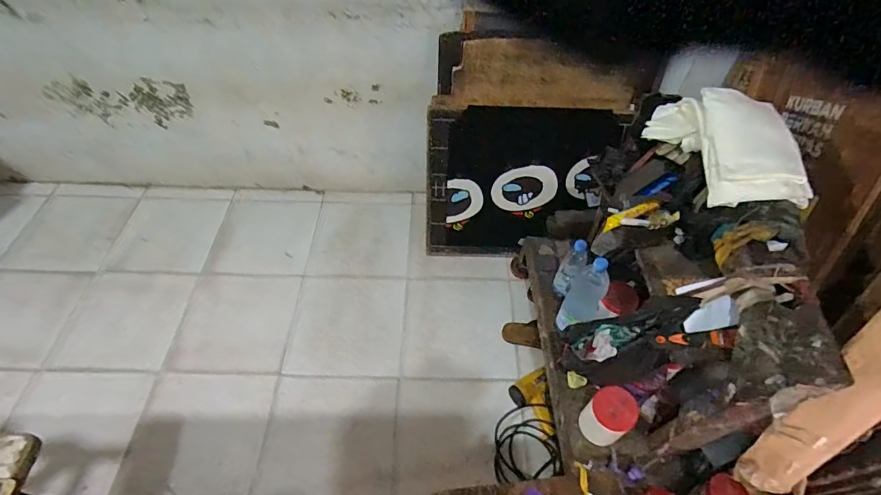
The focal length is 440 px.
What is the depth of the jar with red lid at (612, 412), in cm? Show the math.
Opposite edges: (586, 439), (631, 394)
Physical size ≈ 16.0 cm
Size in pixels = sqrt((631 - 586)^2 + (439 - 394)^2) = 64 px
Depth = focal length * physical size / size in pixels = 440 * 16.0 / 64 = 110.0 cm
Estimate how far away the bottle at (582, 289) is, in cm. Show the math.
Opposite edges: (600, 256), (574, 324)
Physical size ≈ 19.7 cm
Size in pixels = sqrt((600 - 574)^2 + (324 - 256)^2) = 73 px
Depth = focal length * physical size / size in pixels = 440 * 19.7 / 73 = 118.7 cm
